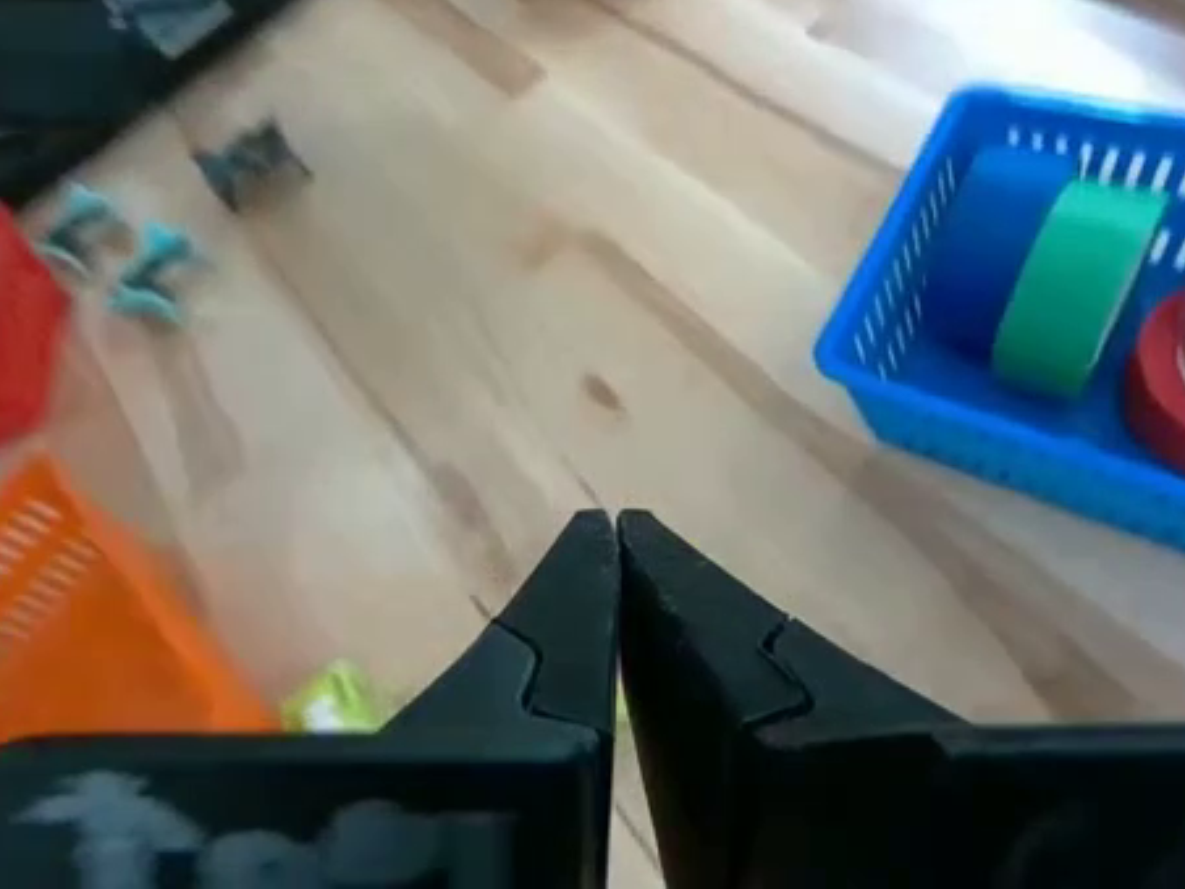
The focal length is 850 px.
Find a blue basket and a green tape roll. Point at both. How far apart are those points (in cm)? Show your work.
Blue basket: pixel (1044, 447), depth ≈ 21.1 cm
Green tape roll: pixel (1086, 255), depth ≈ 22.3 cm
Gap in the image plane ≈ 5.3 cm
Depth gap = 22.3 - 21.1 = 1.2 cm
Straight-line distance = √(gap in the image plane² + depth gap²) = √(5.3² + 1.2²) = 5.4 cm
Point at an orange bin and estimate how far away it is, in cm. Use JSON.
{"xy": [43, 643], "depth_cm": 35.3}
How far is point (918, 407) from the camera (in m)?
0.23
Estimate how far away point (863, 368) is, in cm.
25.9
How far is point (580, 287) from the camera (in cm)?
35.3
